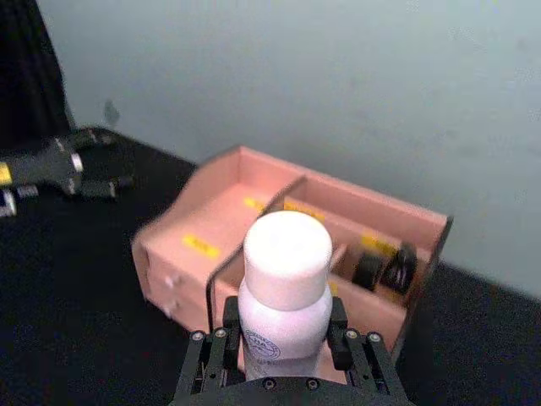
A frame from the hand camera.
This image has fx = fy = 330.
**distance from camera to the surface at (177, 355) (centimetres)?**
34.4 cm

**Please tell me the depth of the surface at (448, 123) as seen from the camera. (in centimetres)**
40.4 cm

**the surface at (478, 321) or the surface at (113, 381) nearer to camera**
the surface at (113, 381)

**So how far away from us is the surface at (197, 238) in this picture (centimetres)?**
37.4 cm

